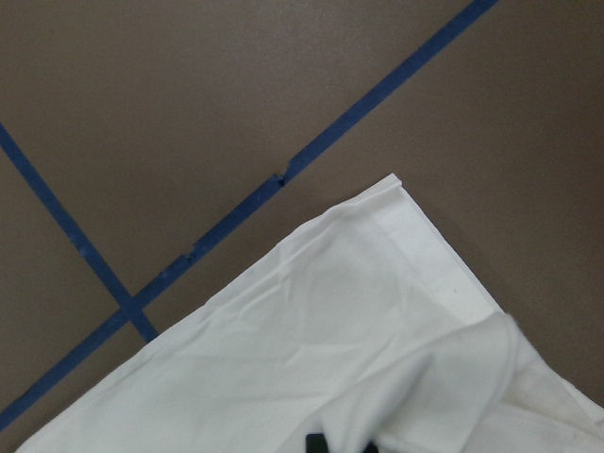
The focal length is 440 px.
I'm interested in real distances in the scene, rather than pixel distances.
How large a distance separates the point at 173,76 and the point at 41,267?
0.496 ft

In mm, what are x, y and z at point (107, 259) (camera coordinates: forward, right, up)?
(279, -125, -22)

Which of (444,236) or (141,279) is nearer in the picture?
(444,236)

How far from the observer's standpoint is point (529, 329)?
9.34 inches

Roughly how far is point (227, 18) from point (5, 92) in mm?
163

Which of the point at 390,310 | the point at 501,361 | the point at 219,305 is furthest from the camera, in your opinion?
the point at 219,305

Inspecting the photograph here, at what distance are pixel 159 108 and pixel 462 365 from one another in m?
0.234

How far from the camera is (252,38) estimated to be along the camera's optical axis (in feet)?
0.904

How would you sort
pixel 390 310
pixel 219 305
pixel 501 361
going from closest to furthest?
1. pixel 501 361
2. pixel 390 310
3. pixel 219 305

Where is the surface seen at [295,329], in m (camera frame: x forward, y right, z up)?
(0.250, -0.004, -0.060)

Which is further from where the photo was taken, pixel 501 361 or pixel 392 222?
pixel 392 222

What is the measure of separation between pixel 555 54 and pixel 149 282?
276 mm

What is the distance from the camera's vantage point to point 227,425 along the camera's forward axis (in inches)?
9.96

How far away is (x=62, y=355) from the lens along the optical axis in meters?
0.278

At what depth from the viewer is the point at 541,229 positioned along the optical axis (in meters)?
0.241

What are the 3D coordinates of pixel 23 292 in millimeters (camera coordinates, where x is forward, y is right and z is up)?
(285, -183, -44)

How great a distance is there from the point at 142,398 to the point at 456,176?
0.227 metres

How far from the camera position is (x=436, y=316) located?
0.237m

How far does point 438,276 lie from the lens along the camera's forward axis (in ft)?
0.796

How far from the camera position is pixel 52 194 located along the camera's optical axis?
11.30 inches

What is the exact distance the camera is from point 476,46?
0.836ft

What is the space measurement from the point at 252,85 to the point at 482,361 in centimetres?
20.5

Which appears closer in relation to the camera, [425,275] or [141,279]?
[425,275]
